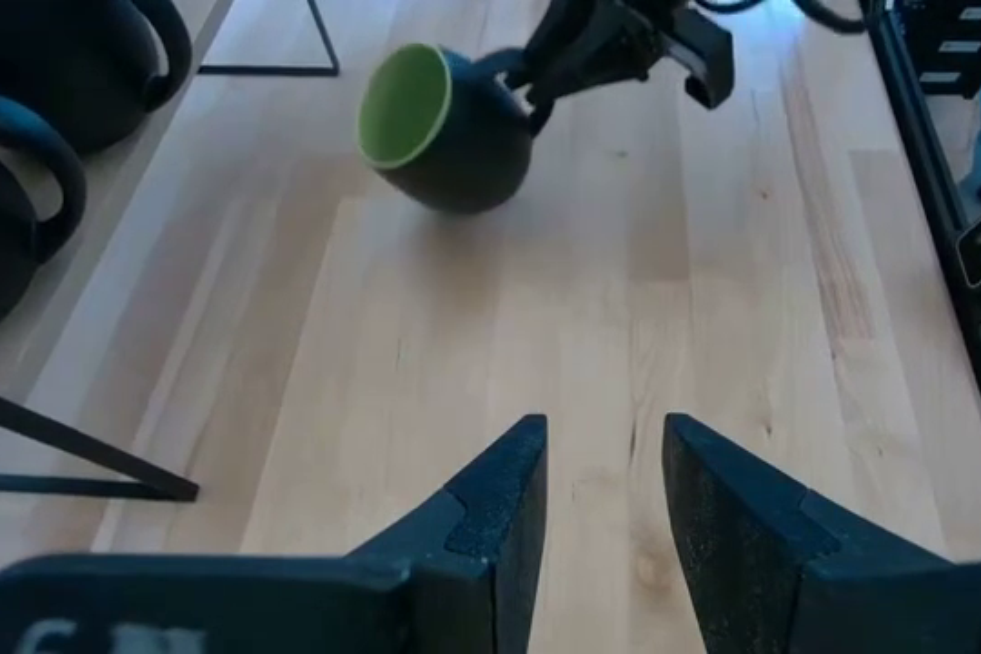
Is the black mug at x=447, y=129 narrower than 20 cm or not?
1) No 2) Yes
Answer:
2) Yes
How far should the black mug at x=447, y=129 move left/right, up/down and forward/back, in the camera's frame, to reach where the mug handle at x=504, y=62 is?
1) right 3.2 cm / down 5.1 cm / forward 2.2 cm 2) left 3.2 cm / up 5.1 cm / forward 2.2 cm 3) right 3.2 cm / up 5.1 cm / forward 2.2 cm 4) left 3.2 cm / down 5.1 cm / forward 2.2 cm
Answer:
3) right 3.2 cm / up 5.1 cm / forward 2.2 cm
